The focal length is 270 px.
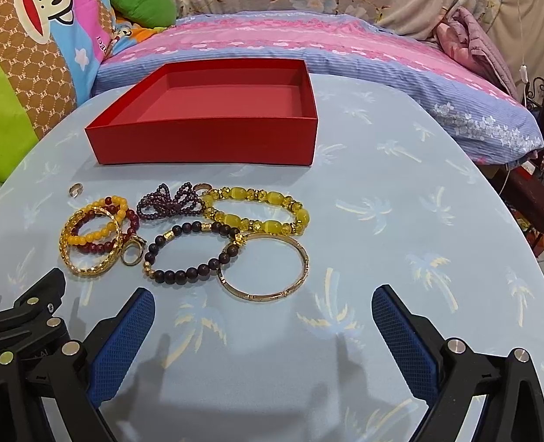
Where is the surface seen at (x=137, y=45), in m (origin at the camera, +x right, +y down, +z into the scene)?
(-0.410, -0.540, 0.623)

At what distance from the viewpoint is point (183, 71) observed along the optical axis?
0.394 meters

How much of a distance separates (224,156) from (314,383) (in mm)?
209

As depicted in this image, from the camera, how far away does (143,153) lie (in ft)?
0.823

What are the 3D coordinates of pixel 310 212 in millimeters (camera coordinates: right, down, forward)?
(31, -7, 215)

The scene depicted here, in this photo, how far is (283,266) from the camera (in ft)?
0.597

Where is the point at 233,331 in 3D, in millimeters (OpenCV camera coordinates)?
(-22, 66, 150)

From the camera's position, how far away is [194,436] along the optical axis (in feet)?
0.345

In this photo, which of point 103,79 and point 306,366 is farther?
point 103,79

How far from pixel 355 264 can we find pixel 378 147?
0.546ft

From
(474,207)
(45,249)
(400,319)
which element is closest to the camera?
(400,319)

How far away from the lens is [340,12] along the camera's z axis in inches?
38.27

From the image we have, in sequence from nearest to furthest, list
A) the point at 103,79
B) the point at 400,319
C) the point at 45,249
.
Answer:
1. the point at 400,319
2. the point at 45,249
3. the point at 103,79

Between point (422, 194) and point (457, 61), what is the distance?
1.073 meters

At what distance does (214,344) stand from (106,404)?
0.265ft

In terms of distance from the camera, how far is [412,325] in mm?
82

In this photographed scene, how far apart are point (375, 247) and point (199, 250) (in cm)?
13.1

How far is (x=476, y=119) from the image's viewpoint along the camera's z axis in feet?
1.563

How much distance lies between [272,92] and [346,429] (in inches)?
16.51

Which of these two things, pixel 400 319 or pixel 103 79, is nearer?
pixel 400 319

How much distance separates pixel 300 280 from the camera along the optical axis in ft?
0.572

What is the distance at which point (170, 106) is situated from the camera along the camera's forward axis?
35.7cm

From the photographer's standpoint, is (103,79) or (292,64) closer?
(292,64)
